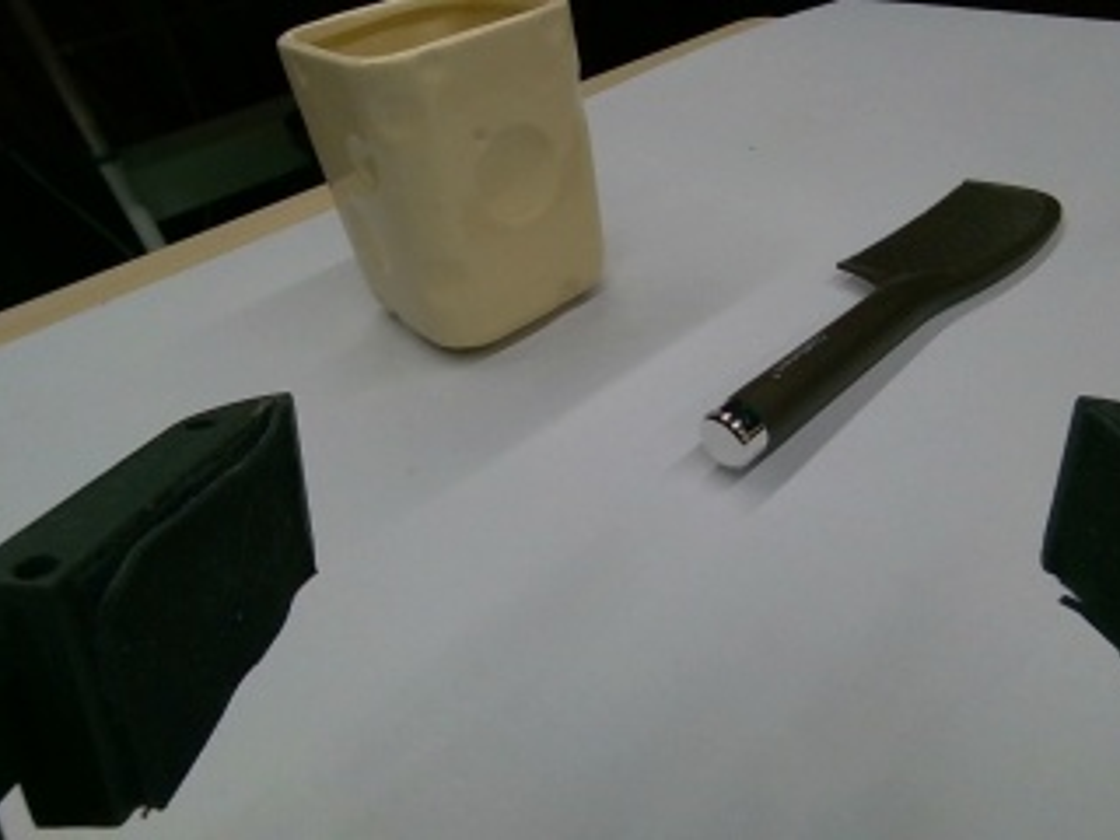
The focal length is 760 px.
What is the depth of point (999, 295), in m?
0.279
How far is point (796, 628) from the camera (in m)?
0.183
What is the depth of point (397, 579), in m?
0.207
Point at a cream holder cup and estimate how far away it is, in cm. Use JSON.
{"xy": [435, 78], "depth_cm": 22.6}
